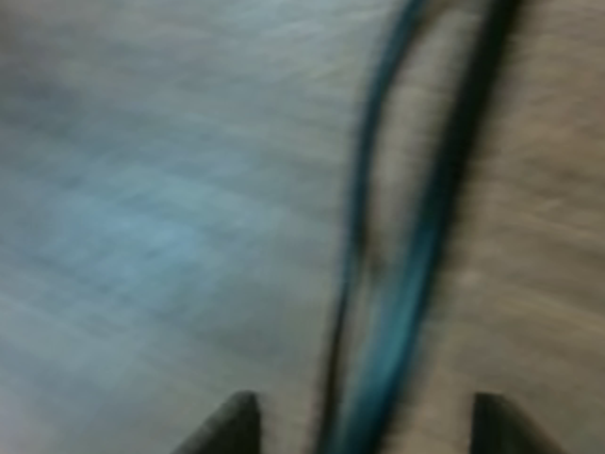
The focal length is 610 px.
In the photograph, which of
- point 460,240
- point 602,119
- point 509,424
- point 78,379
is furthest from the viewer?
point 78,379

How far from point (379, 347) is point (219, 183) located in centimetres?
5.2

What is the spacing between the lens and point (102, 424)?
0.634ft

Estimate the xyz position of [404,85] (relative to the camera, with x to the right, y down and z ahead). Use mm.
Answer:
(19, -27, 113)

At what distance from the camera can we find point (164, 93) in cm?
13.7

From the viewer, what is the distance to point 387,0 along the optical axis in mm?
109

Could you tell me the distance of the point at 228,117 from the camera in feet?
0.435

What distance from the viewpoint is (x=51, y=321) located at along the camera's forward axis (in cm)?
18.3

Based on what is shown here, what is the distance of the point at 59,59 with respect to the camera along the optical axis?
5.74 inches

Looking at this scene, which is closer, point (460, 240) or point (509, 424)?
point (509, 424)

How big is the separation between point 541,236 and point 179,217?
8.3cm

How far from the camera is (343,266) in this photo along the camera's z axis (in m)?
0.135

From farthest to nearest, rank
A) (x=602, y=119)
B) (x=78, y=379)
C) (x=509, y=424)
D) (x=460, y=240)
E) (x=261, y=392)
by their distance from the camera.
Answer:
(x=78, y=379) → (x=261, y=392) → (x=460, y=240) → (x=602, y=119) → (x=509, y=424)

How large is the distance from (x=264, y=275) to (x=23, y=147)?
0.070 meters

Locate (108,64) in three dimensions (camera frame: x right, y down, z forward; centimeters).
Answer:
(-4.3, -3.6, 14.0)

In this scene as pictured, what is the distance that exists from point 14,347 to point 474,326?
0.461ft

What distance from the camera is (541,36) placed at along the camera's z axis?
100 mm

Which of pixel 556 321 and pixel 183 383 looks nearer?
pixel 556 321

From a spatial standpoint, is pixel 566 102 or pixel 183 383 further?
pixel 183 383

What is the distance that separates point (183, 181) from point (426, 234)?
0.058 metres

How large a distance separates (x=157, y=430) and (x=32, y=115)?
0.305 feet

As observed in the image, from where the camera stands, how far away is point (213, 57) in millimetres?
128

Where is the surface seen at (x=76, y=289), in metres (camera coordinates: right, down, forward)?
(-0.060, 0.017, 0.174)
